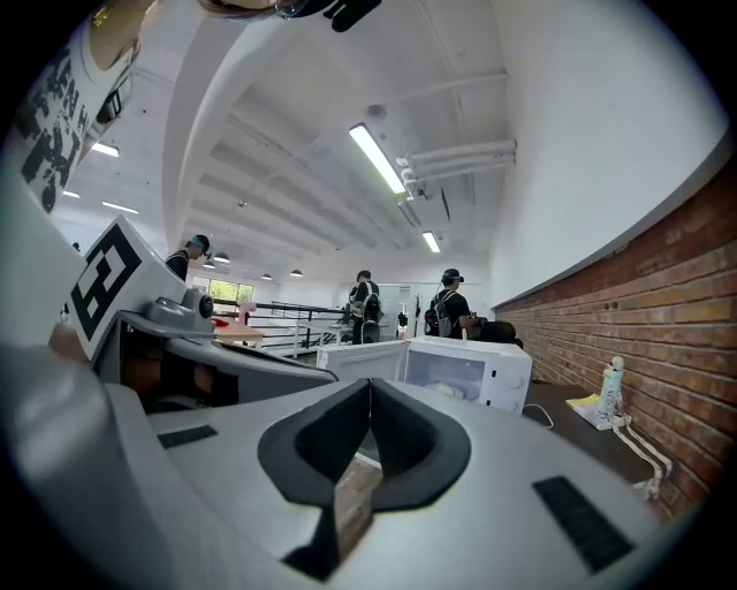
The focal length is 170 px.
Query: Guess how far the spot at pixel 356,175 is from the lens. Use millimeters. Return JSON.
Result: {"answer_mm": 2774}
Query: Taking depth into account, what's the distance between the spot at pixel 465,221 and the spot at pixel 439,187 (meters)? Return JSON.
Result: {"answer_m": 1.510}
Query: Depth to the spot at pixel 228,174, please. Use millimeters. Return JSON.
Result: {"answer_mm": 2429}
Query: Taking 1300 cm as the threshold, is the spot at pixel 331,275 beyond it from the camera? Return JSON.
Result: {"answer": false}
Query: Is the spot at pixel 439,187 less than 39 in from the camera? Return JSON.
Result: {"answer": false}
